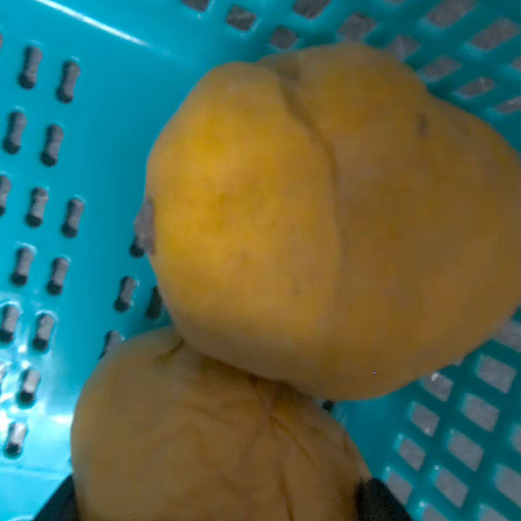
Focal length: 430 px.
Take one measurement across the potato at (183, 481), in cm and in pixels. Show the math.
Real span: about 5.3 cm
Opposite edges: (75, 481), (361, 481)
Span in the image = 361 - 75 = 286 px
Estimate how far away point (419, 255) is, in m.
0.07
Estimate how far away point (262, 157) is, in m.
0.07
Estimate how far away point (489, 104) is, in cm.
10.0
